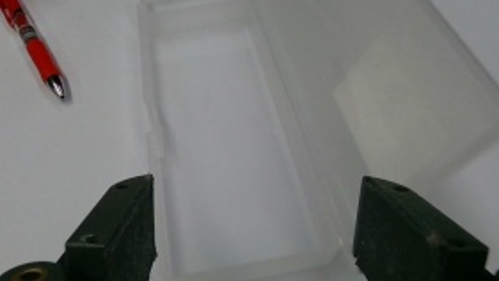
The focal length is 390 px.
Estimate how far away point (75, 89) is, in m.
0.23
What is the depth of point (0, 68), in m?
0.25
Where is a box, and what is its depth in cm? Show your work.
Position in the image: (316, 82)
Edge pixels: (149, 135), (495, 86)
Size in pixels = sqrt((495 - 149)**2 + (135 - 86)**2) = 349 px
Real size ~ 18.8 cm
Distance from the camera = focal length * real size / size in pixels = 390 * 18.8 / 349 = 21.0 cm
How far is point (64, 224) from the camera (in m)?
0.18
